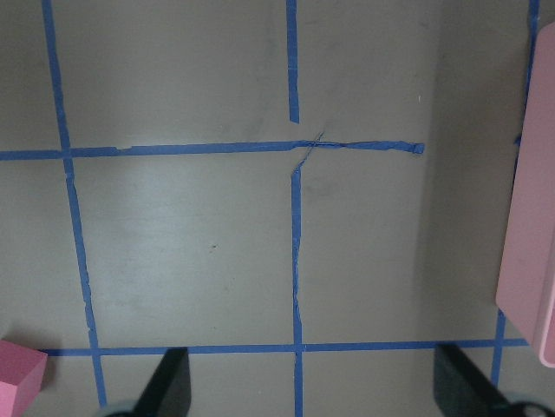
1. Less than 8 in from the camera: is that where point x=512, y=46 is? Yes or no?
no
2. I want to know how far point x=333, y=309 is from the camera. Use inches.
about 18.6 in
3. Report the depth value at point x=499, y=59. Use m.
about 0.406 m
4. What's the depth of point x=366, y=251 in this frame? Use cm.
about 45.5 cm
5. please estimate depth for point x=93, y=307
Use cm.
about 47.4 cm
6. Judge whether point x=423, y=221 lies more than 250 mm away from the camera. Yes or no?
yes
